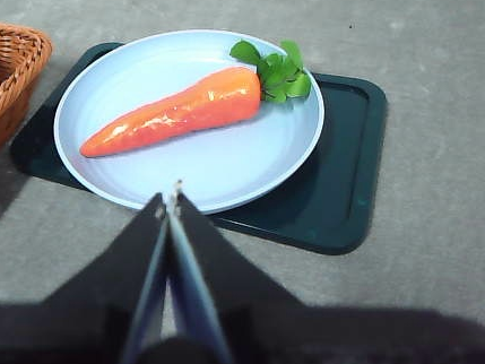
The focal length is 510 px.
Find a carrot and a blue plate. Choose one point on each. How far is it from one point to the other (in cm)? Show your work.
Carrot: at (223, 98), depth ≈ 36.8 cm
Blue plate: at (231, 165), depth ≈ 36.0 cm
Difference in the image plane ≈ 4.8 cm
Depth difference = 36.8 - 36.0 = 0.8 cm
Distance = √(difference in the image plane² + depth difference²) = √(4.8² + 0.8²) = 4.9 cm
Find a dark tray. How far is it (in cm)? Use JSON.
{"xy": [319, 211], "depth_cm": 32.8}
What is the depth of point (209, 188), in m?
0.348
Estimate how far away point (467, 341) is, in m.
0.053
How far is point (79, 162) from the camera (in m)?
0.357
